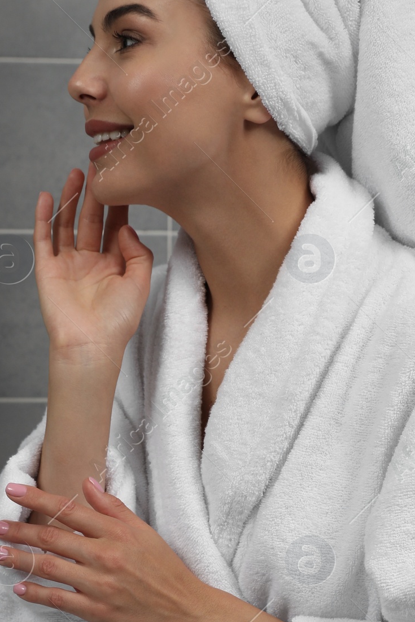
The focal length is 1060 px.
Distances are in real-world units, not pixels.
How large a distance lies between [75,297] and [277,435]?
0.27m

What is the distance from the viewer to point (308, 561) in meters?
0.92

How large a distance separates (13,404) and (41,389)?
48 millimetres

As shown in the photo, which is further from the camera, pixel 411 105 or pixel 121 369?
pixel 121 369

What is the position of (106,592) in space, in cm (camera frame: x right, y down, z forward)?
(-8, 24, 88)

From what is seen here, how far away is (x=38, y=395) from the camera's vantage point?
1596mm

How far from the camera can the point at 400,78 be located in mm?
933

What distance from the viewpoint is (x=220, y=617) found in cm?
88

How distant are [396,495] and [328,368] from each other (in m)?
0.14

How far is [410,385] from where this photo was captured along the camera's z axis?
0.87 meters

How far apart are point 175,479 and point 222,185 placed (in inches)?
11.1

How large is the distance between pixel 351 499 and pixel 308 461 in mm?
49

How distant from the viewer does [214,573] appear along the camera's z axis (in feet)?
3.12

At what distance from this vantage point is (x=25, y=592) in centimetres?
91

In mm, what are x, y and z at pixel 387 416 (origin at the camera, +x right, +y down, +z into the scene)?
(149, 88, 882)

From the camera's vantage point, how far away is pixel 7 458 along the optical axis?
62.5 inches

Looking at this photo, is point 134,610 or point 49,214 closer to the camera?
point 134,610

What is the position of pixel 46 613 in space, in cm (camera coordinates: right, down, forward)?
(-15, 29, 99)

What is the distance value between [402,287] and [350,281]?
45mm

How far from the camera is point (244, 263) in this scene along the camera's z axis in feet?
3.42
